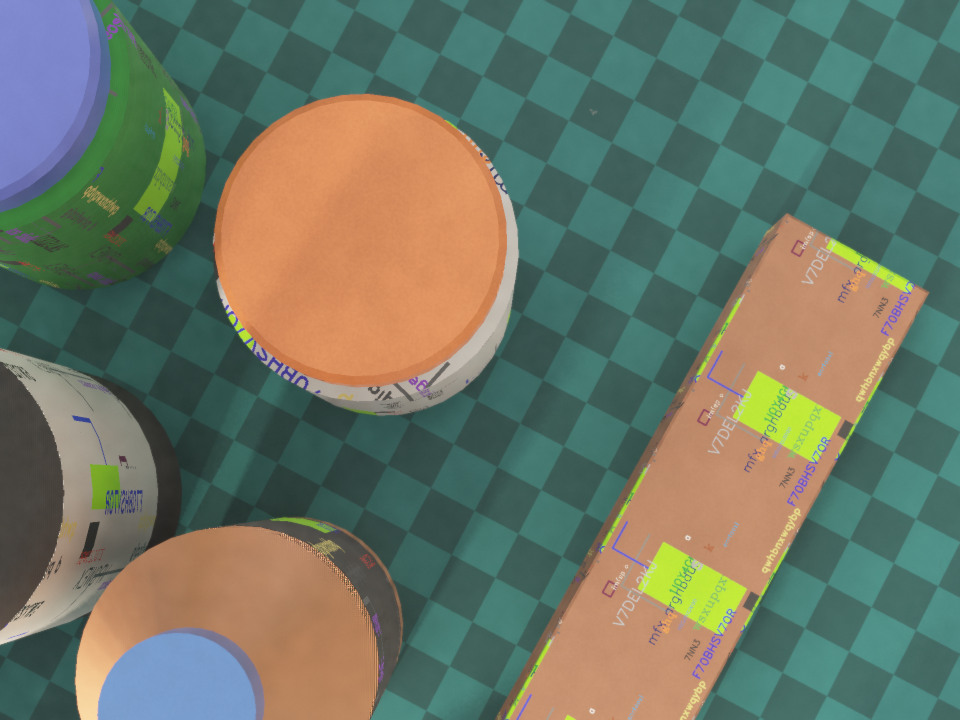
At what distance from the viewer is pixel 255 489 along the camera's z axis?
532 millimetres

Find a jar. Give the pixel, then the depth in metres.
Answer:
(367, 253), 0.422 metres

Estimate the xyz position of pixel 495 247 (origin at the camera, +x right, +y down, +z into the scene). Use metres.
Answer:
(0.004, -0.027, 0.422)

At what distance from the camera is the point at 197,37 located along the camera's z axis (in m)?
0.542

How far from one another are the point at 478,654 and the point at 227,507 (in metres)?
0.089

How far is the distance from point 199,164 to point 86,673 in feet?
0.622

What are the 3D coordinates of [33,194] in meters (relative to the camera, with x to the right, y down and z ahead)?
(-0.104, -0.039, 0.407)

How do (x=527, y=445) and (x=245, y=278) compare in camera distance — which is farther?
(x=527, y=445)

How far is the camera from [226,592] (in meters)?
0.367

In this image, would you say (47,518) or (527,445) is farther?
(527,445)

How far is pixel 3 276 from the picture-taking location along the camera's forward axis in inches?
21.15

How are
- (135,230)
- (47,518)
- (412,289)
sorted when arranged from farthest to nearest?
(135,230), (412,289), (47,518)

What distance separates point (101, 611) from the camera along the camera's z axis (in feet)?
1.264

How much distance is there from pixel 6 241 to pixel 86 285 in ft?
0.304

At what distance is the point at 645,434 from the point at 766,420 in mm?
49

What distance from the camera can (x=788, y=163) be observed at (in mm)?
539

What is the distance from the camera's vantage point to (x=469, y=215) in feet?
1.386

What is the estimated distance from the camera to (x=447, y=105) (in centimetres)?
54.1
